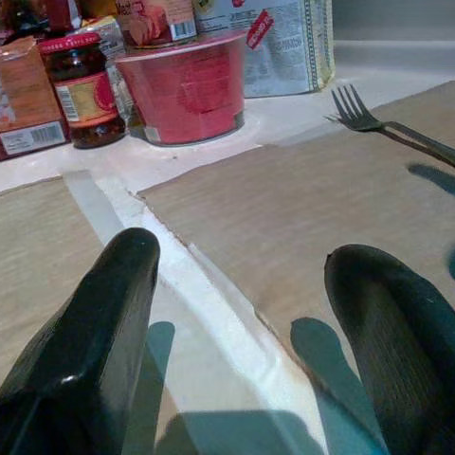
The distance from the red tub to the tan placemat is 17.9 cm.
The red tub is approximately 10.6 cm in width.
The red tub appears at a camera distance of 33.3 cm.
